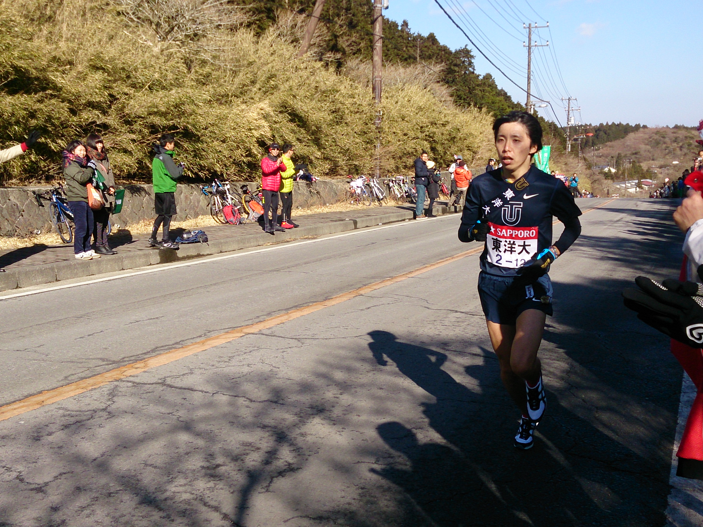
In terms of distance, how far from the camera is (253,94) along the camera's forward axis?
2254 cm

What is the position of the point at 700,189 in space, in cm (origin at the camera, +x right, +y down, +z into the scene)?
(142, -30, 283)

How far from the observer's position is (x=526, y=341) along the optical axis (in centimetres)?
385

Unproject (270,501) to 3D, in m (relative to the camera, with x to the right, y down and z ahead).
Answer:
(-0.39, 1.15, 3.36)

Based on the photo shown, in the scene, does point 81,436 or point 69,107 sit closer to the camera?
point 81,436

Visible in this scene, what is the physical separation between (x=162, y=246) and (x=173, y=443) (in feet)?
30.4

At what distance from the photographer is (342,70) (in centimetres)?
3688

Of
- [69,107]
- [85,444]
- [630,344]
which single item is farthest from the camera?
[69,107]

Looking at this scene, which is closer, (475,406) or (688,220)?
(688,220)

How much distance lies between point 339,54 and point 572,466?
3684cm

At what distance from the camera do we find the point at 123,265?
1154 cm

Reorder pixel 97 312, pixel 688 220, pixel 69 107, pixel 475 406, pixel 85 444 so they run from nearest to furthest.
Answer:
pixel 688 220
pixel 85 444
pixel 475 406
pixel 97 312
pixel 69 107

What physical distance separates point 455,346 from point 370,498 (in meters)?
2.97

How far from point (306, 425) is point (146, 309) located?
166 inches

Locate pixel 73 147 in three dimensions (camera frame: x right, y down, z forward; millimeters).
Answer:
(-4492, -1880, 11252)

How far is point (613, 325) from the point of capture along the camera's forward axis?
719cm

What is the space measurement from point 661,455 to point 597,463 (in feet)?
1.42

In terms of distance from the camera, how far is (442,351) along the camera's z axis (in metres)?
6.08

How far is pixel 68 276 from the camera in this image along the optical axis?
10.5m

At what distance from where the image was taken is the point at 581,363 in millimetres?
5800

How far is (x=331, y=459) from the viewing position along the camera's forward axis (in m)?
3.85

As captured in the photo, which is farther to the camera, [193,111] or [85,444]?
[193,111]

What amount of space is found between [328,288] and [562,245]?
5366mm
